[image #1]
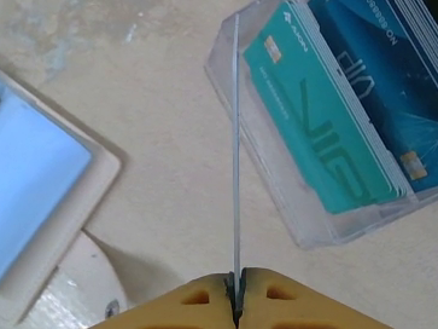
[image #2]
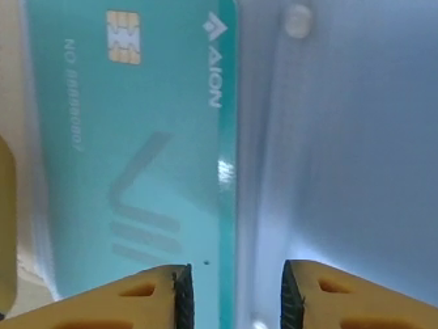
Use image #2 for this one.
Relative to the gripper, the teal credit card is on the left.
